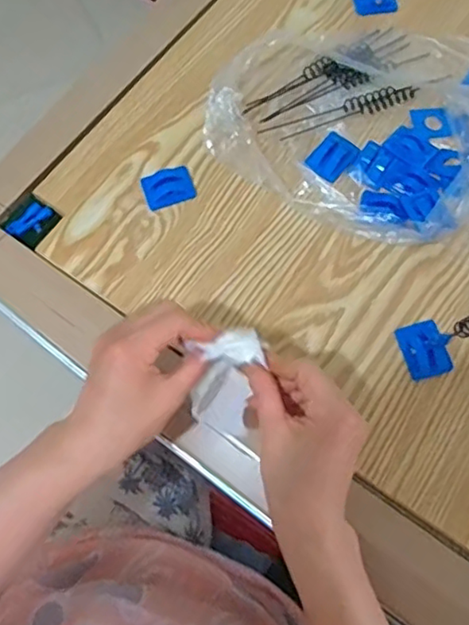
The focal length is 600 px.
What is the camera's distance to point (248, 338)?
0.408 metres

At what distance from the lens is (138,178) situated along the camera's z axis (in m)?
0.546

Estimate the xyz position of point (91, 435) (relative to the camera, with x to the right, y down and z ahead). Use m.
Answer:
(-0.090, 0.076, 0.386)

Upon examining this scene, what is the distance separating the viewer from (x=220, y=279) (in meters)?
0.514

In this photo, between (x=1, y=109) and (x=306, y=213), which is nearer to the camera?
(x=306, y=213)

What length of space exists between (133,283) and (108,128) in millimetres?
166

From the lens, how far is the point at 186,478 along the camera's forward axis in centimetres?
64.7

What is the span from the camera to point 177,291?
510mm

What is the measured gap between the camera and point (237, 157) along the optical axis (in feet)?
1.771

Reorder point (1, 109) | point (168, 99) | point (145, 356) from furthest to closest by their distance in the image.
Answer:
point (1, 109), point (168, 99), point (145, 356)

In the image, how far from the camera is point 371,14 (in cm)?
60.2

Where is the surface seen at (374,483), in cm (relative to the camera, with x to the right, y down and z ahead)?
(10.5, 12.7, 45.7)

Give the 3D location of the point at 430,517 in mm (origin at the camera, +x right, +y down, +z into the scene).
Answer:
(144, 150, 449)

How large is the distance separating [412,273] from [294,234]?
107mm

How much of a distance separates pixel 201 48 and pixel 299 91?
12.3cm

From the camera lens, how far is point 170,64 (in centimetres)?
59.4

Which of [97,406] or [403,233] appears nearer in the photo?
[97,406]

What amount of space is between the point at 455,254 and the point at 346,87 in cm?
19.2

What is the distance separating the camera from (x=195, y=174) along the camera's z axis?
0.544 meters

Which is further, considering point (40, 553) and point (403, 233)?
point (40, 553)

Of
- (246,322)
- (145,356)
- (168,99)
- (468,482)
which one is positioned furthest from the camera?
(168,99)

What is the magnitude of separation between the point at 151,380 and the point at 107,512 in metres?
0.265

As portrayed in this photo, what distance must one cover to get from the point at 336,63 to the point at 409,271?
0.223 metres
